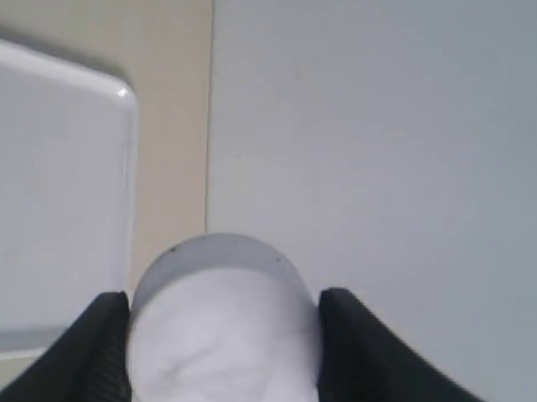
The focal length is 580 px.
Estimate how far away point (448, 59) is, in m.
0.49
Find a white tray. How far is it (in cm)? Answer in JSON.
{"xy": [34, 143], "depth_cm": 51.1}
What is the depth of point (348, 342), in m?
0.10
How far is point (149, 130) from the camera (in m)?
0.61
